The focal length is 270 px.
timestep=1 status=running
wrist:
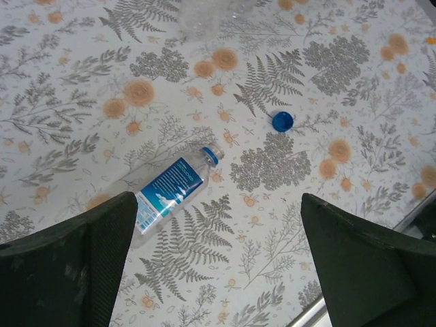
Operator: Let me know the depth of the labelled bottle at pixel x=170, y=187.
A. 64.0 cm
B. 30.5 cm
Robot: B.
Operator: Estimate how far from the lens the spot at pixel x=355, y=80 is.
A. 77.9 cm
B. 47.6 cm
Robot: B.
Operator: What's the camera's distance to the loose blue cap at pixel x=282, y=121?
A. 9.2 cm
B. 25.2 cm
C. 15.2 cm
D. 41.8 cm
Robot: D.
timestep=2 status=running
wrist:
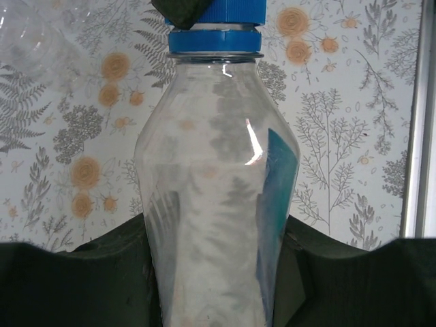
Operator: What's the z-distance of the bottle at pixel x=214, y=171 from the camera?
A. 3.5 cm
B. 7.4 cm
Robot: B.
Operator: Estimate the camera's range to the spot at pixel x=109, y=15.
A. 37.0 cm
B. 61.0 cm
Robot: A.
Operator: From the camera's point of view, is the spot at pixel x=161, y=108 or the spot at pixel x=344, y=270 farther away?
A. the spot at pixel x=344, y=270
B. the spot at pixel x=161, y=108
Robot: B.
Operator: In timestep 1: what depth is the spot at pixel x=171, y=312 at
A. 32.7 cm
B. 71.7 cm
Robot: A.
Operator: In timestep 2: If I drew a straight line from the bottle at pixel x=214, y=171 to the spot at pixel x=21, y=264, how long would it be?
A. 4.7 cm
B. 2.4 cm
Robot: A.
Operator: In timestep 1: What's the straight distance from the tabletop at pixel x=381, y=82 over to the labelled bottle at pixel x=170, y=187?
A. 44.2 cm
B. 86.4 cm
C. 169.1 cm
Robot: A.
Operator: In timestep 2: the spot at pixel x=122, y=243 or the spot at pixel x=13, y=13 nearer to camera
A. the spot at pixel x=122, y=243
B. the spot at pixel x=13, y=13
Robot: A.
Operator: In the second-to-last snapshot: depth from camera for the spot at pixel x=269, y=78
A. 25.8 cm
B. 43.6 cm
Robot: B.
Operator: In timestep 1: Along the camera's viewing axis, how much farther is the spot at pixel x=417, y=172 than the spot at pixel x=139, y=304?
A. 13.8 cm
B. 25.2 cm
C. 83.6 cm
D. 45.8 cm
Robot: A.
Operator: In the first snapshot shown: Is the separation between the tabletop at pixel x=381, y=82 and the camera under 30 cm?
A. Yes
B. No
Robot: B.
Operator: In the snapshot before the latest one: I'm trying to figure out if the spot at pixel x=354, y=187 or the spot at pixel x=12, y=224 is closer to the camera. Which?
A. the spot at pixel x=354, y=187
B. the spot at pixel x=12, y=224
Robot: B.
